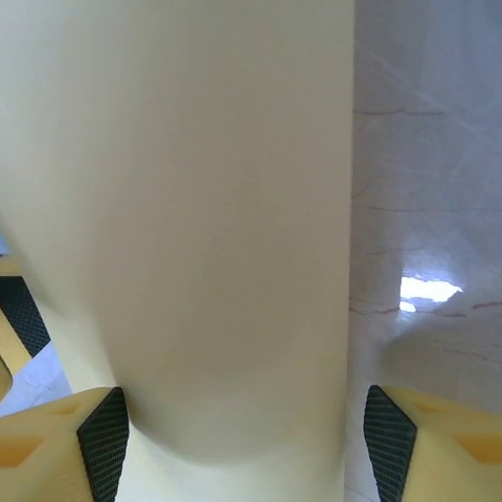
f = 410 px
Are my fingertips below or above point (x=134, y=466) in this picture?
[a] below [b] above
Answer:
[b]
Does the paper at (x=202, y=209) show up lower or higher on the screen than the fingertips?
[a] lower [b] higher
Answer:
[b]
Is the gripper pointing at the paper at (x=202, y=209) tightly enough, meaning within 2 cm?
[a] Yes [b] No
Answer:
[b]
